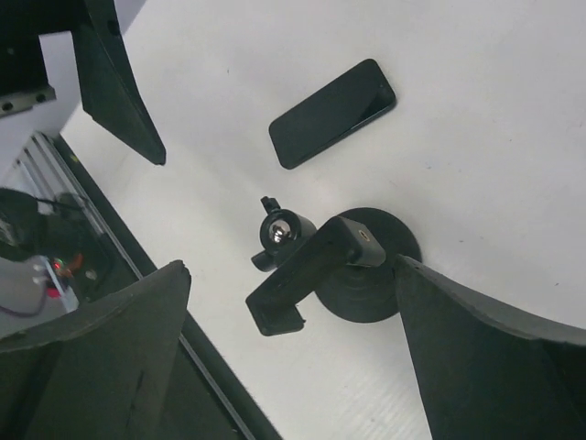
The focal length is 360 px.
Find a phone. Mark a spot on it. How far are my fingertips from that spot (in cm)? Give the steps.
Where the fingertips would meet: at (290, 267), depth ≈ 14.9 cm
Phone: at (359, 96), depth ≈ 38.8 cm
Ahead = object depth - fingertip depth = 38.8 - 14.9 = 23.9 cm
Right of the fingertips ≈ 7.2 cm
Down from the fingertips ≈ -15.7 cm
Straight-line distance = √(ahead² + right² + down²) = √(23.9² + 7.2² + (-15.7)²) = 29.5 cm
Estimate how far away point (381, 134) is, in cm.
37.5
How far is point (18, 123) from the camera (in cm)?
68.6
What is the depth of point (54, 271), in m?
0.582
